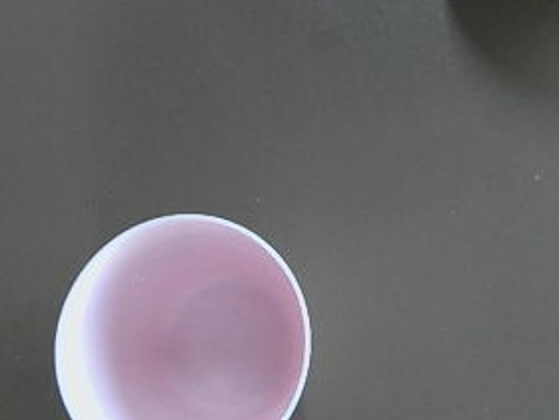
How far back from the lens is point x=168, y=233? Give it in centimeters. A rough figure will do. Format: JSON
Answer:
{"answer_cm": 30}
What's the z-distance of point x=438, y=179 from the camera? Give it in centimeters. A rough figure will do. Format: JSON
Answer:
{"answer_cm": 36}
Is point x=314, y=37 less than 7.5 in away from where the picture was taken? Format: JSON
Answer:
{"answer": false}
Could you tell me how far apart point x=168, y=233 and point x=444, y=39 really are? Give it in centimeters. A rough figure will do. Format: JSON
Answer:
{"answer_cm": 15}
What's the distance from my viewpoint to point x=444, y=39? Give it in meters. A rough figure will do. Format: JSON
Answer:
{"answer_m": 0.37}
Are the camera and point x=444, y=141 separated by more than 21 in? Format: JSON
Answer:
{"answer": false}
